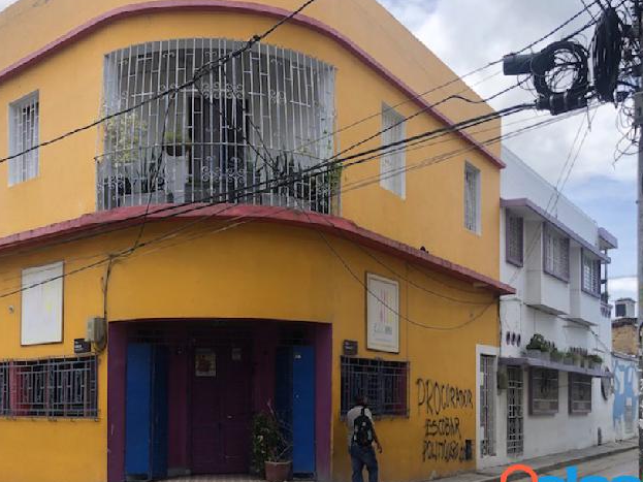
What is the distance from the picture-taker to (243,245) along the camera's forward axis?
12.8 metres

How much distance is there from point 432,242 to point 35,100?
312 inches

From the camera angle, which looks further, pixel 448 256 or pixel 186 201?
pixel 448 256

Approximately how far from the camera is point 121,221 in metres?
12.8

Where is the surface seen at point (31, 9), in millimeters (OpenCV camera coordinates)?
(-5122, -4083, 15457)

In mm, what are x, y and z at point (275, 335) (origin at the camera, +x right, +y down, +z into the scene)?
(-760, 1553, 14363)

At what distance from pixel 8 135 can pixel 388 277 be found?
721 centimetres

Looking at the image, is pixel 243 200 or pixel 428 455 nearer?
pixel 243 200

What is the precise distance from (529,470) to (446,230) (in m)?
5.41

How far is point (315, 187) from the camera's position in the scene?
13.7 m

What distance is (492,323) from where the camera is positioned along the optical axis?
66.3ft

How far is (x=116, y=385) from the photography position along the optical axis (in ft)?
42.6

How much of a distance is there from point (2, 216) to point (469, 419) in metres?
10.3

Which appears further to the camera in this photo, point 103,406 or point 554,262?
point 554,262

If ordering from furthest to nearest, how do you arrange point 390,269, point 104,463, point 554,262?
1. point 554,262
2. point 390,269
3. point 104,463

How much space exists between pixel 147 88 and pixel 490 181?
9.73 metres

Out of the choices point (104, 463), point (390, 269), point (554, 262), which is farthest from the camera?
point (554, 262)

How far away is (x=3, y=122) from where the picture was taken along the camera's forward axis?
15738 millimetres

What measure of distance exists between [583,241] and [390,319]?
11249 millimetres

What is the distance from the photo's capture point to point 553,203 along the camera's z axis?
2403 centimetres

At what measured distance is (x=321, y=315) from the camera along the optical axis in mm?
13291

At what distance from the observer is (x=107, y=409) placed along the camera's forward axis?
12844 mm

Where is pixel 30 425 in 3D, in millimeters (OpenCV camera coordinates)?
(-4767, 3026, 14277)
